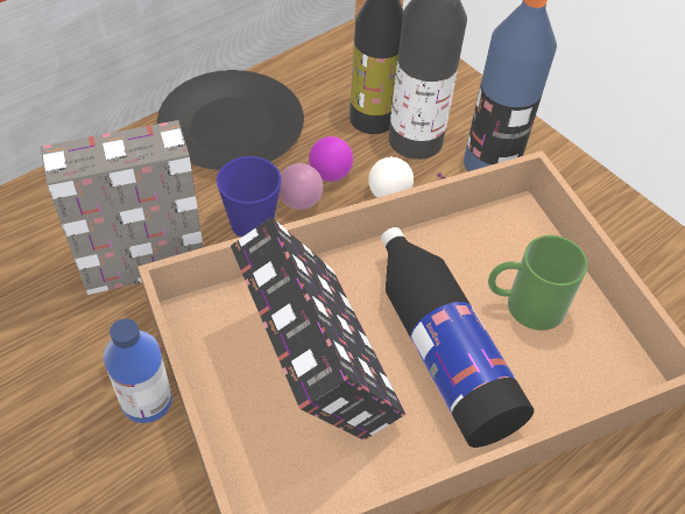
Is the cup at (248, 187) nearer than 59 centimetres to the camera or not?
No.
depth from camera for the ball at (390, 176)
(in centimetres) Round it. Spell it out.
One hundred seventeen centimetres.
Where along the depth axis is pixel (428, 51), counting from the camera? (in centimetres) Round it. Spell it out.
One hundred eleven centimetres.
